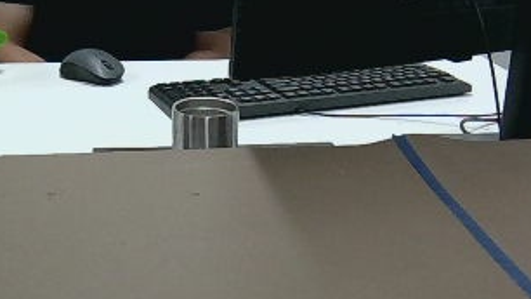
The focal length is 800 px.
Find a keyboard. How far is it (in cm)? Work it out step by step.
Position in the image: (396, 82)
Endpoints: (155, 104), (462, 80)
Size in the image = √((462 − 155)² + (104 − 80)²) = 308 px
Physical size ≈ 45.1 cm
Distance = focal length × physical size ÷ size in the image = 800 × 45.1 ÷ 308 = 117.1 cm
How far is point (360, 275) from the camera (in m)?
0.461
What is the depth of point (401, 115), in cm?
106.8
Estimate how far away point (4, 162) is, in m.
0.615
